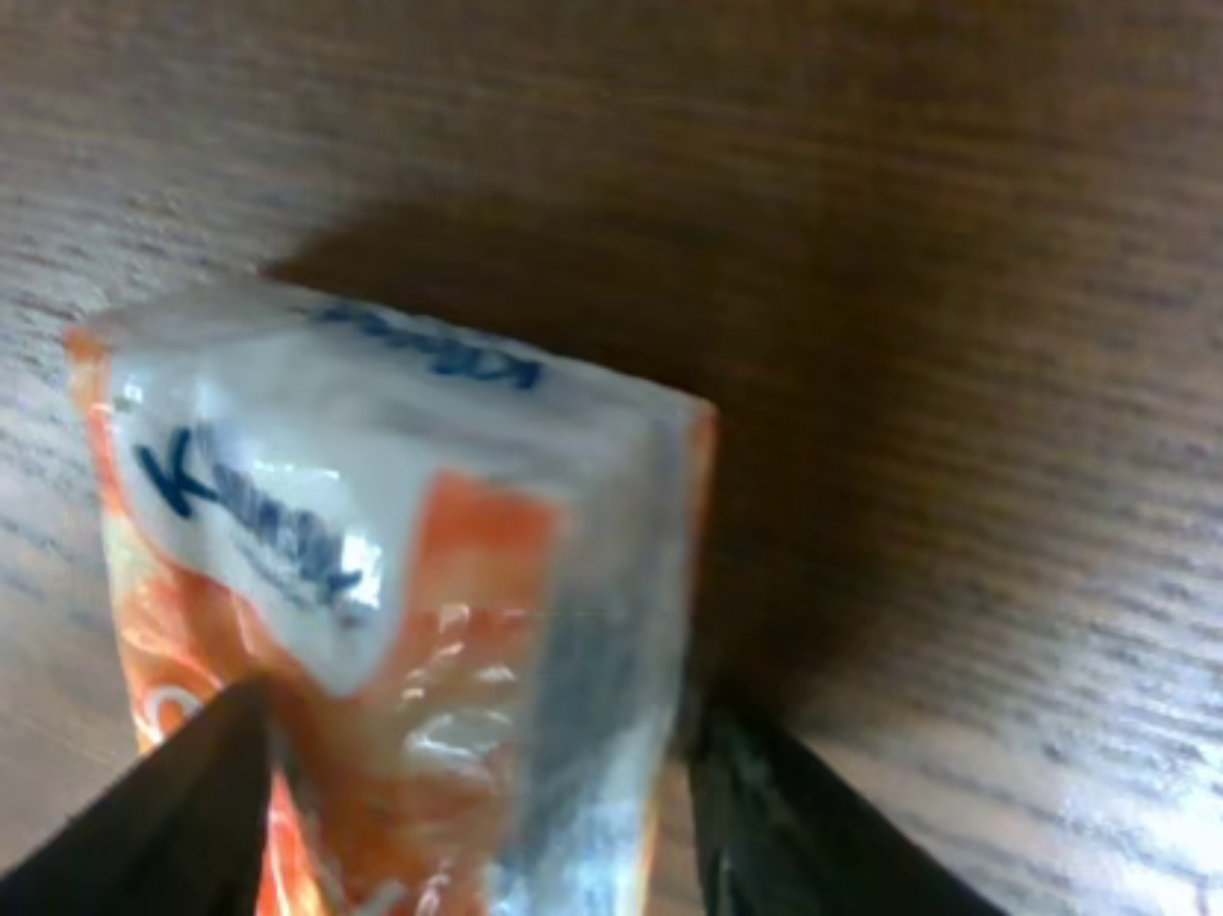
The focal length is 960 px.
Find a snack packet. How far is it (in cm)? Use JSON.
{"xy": [408, 493], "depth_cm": 6.9}
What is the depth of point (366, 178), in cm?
9.0
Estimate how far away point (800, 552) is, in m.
0.085
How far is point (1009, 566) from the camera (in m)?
0.078
